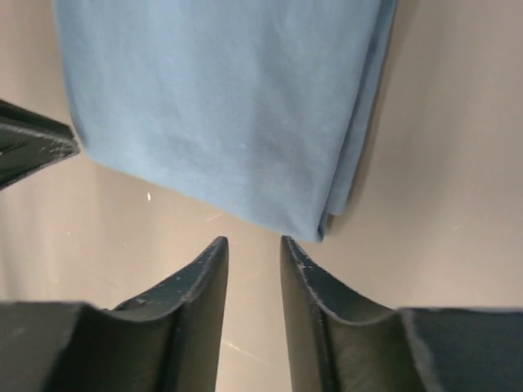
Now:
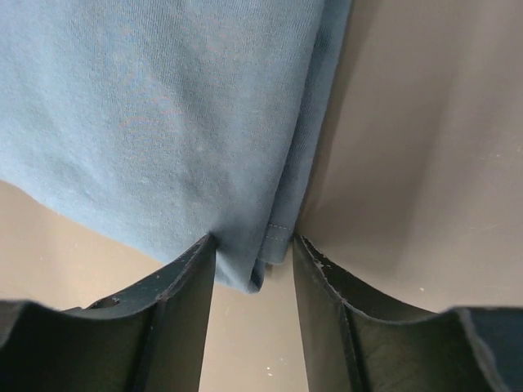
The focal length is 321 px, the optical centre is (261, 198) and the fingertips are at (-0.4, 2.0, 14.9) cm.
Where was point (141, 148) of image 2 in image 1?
[243, 121]
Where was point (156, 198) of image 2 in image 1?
[249, 160]
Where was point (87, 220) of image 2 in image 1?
[190, 185]
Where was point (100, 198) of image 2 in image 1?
[206, 163]
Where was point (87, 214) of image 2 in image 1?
[192, 179]
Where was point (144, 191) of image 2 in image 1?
[241, 154]
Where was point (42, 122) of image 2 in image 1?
[169, 111]
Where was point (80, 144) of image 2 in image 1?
[197, 123]
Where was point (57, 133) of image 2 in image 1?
[180, 117]
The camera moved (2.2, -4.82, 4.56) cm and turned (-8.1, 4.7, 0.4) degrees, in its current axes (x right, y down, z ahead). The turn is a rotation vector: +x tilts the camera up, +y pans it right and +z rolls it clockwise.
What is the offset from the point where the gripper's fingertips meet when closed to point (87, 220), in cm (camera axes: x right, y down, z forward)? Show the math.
Same point in image 1: (190, 185)
Lens distortion: small
With the camera's turn undone = (190, 185) rotated by (8.1, -4.7, -0.4) degrees = (160, 139)
Shift in y = 139 - 220 = -81 px
Pixels from centre = 139 - 198 = -59 px
Depth = (focal length · move down - pixels from centre · move ahead) / shift = (321 · (-4.82) - (-59) · 4.56) / (-81) = (-1547.22 - (-269.04)) / (-81) = -1278.18 / (-81) = 15.8 cm
Right of the camera = (x - centre x) · depth / focal length = (87 - 261) · 15.8 / 321 = -8.6 cm
Down from the camera = (y - centre y) · depth / focal length = (220 - 198) · 15.8 / 321 = 1.1 cm
Offset = (right, down, depth) - fingertips = (-8.6, 1.1, 15.8) - (-0.4, 2.0, 14.9) = (-8.2, -0.9, 0.9) cm
Is that point where the fingertips would close? no
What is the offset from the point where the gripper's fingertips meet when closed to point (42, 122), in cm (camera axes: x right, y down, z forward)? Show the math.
Same point in image 1: (169, 111)
Lens distortion: small
With the camera's turn undone = (169, 111) rotated by (8.1, -4.7, -0.4) degrees = (133, 57)
Shift in x = 133 - 42 = 91 px
Pixels from centre = 133 - 261 = -128 px
Depth = (focal length · move right - pixels from centre · move ahead) / shift = (321 · 2.2 - (-128) · 4.56) / 91 = (706.2 - (-583.68)) / 91 = 1289.88 / 91 = 14.2 cm
Right of the camera = (x - centre x) · depth / focal length = (42 - 261) · 14.2 / 321 = -9.7 cm
Down from the camera = (y - centre y) · depth / focal length = (122 - 198) · 14.2 / 321 = -3.4 cm
Offset = (right, down, depth) - fingertips = (-9.7, -3.4, 14.2) - (-0.4, 2.0, 14.9) = (-9.3, -5.4, -0.7) cm
Is that point where the fingertips would close? no
